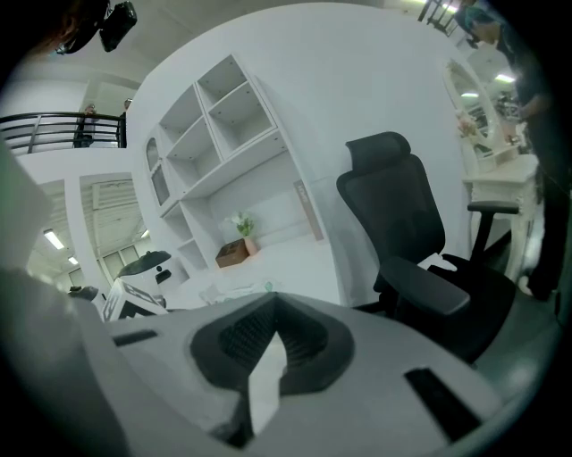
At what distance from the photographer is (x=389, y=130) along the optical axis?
52.2 centimetres

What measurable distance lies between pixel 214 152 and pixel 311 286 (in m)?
0.965

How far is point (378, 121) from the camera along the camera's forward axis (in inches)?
20.62

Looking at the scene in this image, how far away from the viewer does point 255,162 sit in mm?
690

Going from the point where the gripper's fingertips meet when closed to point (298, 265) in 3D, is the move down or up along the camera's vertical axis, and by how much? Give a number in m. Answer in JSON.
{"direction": "down", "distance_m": 0.080}

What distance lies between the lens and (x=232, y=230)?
898mm

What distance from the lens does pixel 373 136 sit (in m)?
0.516

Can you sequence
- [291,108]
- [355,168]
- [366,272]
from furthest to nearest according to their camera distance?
[366,272] > [291,108] > [355,168]

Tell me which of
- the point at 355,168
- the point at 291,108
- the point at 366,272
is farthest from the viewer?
the point at 366,272

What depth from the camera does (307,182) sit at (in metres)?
0.499

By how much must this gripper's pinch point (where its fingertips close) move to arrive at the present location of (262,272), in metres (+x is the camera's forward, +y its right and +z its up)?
(0.418, -0.078, -0.128)

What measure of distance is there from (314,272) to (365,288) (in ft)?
2.288

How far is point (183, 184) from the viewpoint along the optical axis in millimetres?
728

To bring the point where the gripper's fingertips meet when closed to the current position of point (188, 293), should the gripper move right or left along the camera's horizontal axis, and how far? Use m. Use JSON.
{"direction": "left", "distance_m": 0.484}

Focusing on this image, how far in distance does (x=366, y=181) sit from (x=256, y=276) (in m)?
0.630

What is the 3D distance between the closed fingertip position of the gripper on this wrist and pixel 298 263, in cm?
37.9

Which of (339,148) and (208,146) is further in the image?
(208,146)

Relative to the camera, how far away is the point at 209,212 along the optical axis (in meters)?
0.877

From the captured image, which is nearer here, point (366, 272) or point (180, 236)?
point (366, 272)

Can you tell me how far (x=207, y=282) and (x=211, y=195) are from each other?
581 millimetres

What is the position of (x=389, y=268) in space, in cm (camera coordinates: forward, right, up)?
(29.3, 27.7, -10.6)

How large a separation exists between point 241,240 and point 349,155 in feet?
2.608

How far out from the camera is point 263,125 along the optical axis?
659 mm

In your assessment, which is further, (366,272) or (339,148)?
(366,272)

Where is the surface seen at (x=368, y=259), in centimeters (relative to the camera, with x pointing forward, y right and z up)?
(74.4, 52.8, -19.5)

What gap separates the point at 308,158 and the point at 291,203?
0.269 metres

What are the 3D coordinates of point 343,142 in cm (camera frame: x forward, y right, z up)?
(61.0, 31.9, 45.3)
